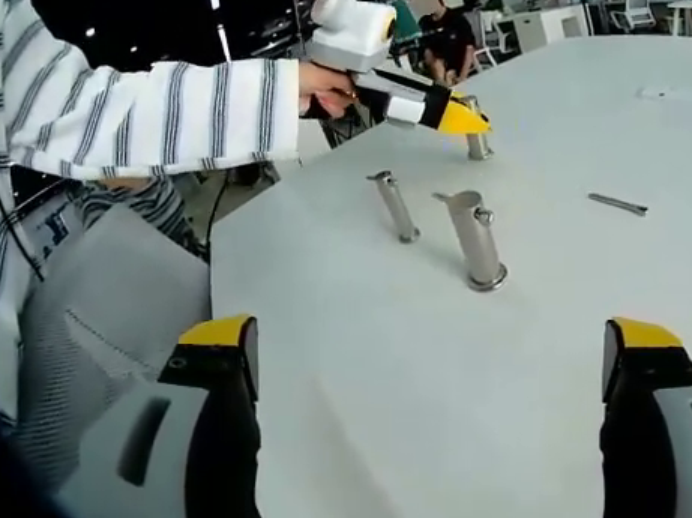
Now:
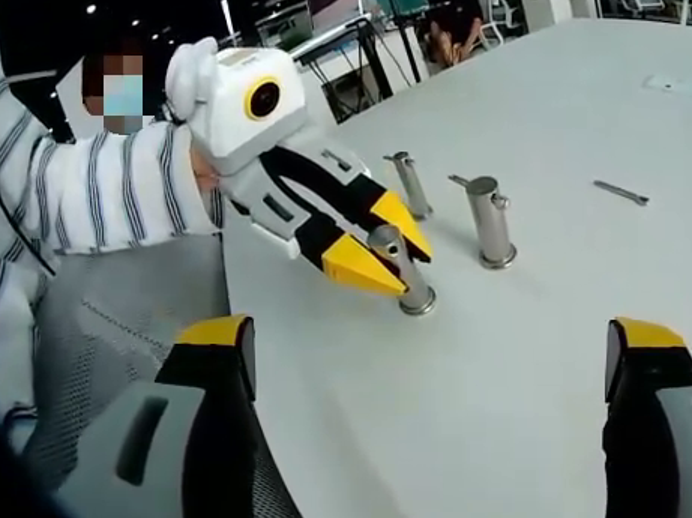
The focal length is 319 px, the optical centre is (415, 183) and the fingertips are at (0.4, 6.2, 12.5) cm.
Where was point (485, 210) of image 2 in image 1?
[470, 227]
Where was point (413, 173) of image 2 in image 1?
[397, 193]
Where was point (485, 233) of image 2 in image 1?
[472, 253]
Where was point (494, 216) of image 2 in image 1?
[480, 234]
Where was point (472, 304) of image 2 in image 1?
[461, 323]
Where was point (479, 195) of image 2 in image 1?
[462, 211]
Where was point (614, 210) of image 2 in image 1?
[609, 222]
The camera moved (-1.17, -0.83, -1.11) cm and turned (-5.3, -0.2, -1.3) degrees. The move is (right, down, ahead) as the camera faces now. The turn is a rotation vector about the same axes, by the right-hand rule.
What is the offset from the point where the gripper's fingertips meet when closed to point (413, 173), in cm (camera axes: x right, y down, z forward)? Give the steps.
Same point in image 1: (397, 193)
Lens distortion: small
Without the rotation = (397, 193) rotated by (5.3, 0.2, 1.3) degrees = (398, 163)
Shift in x = 398 - 413 = -15 px
Pixels from centre = 398 - 415 = -17 px
Depth = (focal length × move right - pixels from centre × move ahead) / shift = (319 × (-1.17) - (-17) × (-1.11)) / (-15) = (-373.23 - 18.87) / (-15) = -392.1 / (-15) = 26.1 cm
Right of the camera = (x - centre x) × depth / focal length = (413 - 415) × 26.1 / 319 = -0.2 cm
Down from the camera = (y - centre y) × depth / focal length = (173 - 183) × 26.1 / 319 = -0.8 cm
From the fingertips = (right, down, depth) - fingertips = (-0.2, -0.8, 26.1) - (0.4, 6.2, 12.5) = (-0.6, -7.0, 13.6) cm
Between the fingers? no
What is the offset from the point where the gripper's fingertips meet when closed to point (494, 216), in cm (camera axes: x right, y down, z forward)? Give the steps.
Same point in image 1: (480, 234)
Lens distortion: too large to triangulate
Depth by eye ≈ 18.6 cm
Right of the camera = (x - centre x) × depth / focal length = (494 - 415) × 18.6 / 319 = 4.6 cm
Down from the camera = (y - centre y) × depth / focal length = (216 - 183) × 18.6 / 319 = 1.9 cm
From the fingertips = (right, down, depth) - fingertips = (4.6, 1.9, 18.6) - (0.4, 6.2, 12.5) = (4.2, -4.3, 6.1) cm
Between the fingers? no
